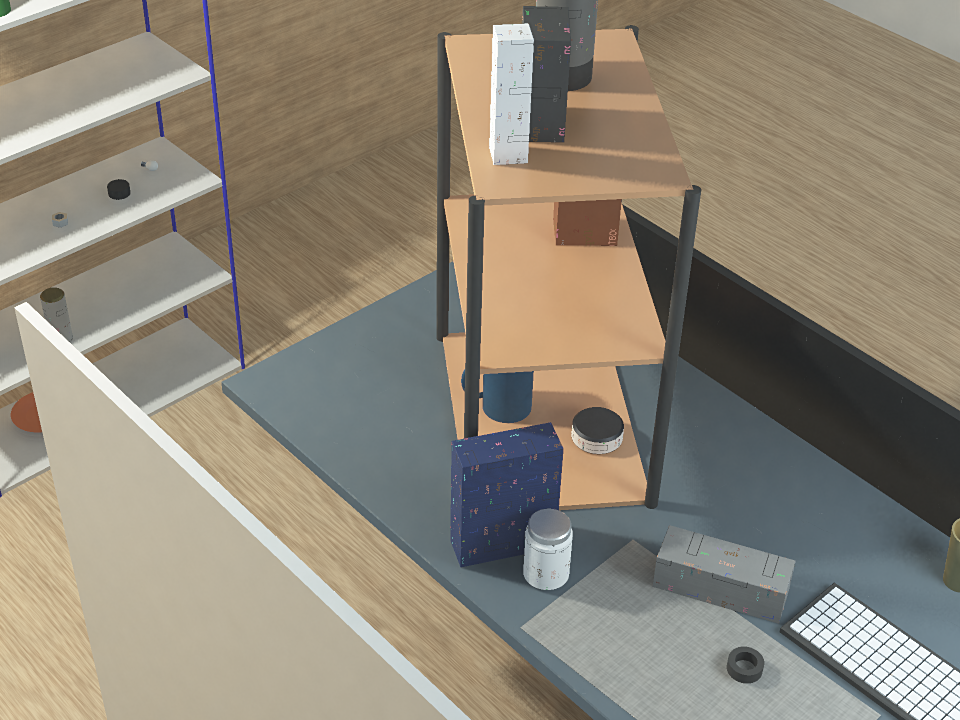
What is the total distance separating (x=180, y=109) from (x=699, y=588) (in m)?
2.30

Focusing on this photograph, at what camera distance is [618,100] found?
7.342ft

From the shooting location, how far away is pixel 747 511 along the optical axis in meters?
2.46

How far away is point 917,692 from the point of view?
217.4 cm

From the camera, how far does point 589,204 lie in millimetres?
2415

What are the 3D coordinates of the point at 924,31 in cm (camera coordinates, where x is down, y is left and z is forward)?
(-110.4, -149.3, 518.9)

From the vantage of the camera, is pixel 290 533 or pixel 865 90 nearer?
pixel 290 533

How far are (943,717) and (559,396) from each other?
0.83 m

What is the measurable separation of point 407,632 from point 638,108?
145.5 cm

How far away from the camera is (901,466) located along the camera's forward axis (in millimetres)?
2525

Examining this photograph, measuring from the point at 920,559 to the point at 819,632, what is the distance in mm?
244

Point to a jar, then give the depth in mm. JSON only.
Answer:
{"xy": [547, 549], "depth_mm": 2260}

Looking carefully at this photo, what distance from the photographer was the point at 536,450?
7.361 feet

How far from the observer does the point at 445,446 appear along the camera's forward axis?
8.382 ft

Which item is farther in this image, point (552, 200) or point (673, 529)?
point (673, 529)

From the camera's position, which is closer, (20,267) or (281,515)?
(20,267)

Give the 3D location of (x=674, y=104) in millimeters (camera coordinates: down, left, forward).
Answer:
(-810, -617, 4899)

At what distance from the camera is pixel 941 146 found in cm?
474.6
